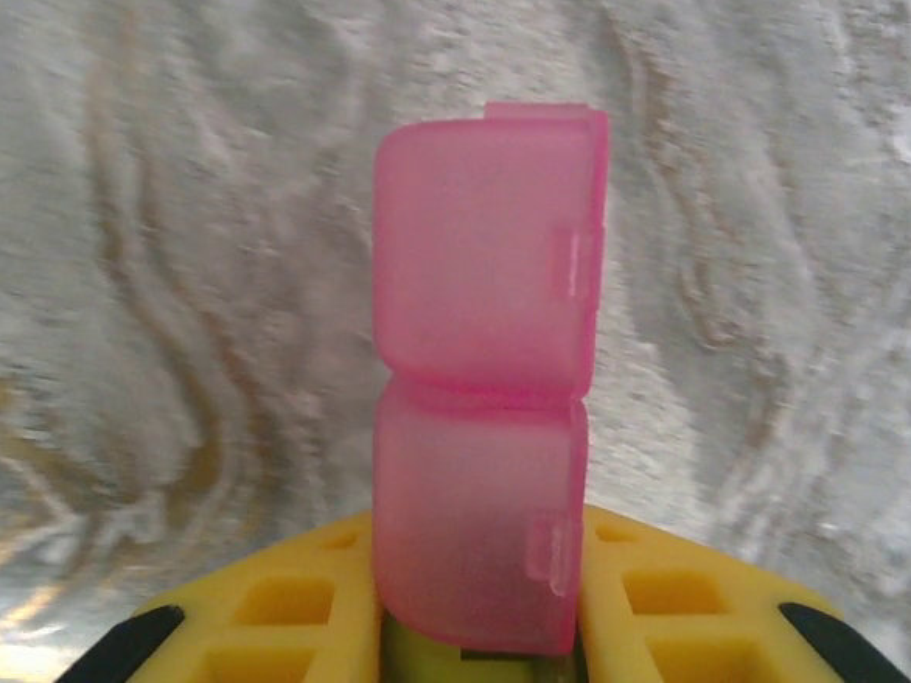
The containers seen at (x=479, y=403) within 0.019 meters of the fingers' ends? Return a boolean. false
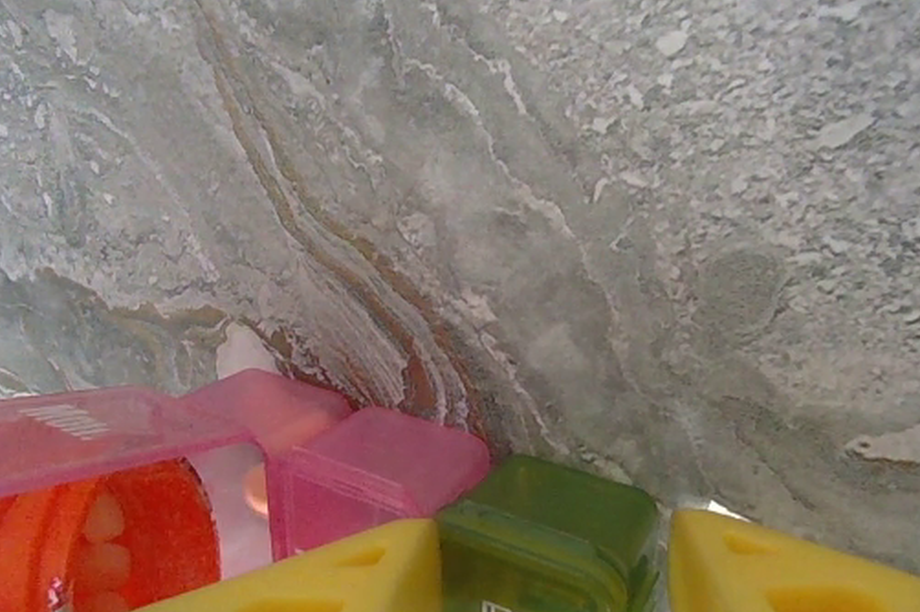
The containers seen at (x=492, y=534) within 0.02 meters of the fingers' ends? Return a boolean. true
